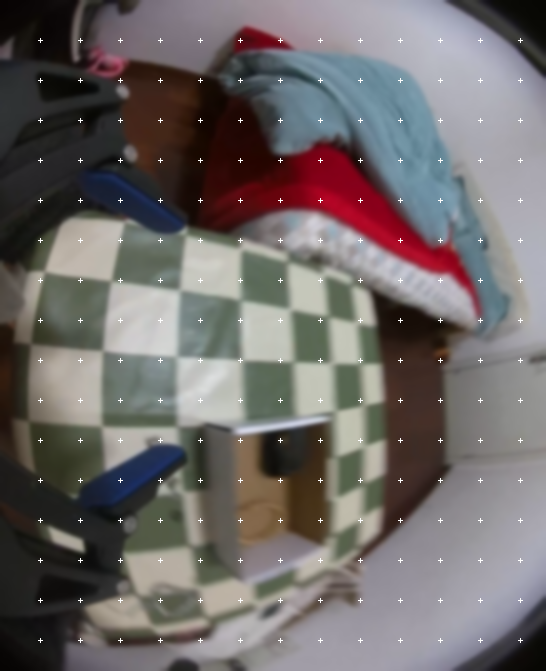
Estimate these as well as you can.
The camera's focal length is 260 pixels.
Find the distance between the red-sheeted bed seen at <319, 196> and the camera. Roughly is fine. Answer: It's 40 cm away.
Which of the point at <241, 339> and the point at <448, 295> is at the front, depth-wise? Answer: I'd say the point at <241, 339>.
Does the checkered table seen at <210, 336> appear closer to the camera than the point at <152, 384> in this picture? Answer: no
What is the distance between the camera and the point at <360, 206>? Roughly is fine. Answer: Roughly 48 cm from the viewpoint.
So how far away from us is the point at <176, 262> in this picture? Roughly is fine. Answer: Close to 28 cm.
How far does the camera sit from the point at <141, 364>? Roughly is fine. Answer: Maybe 24 cm.
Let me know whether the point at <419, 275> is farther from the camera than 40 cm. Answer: yes
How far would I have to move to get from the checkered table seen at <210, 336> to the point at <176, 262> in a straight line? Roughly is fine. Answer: Roughly 10 cm.
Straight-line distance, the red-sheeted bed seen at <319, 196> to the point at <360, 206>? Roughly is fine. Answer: Best guess: 14 cm.
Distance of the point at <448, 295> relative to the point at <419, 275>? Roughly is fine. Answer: Looks like 36 cm.
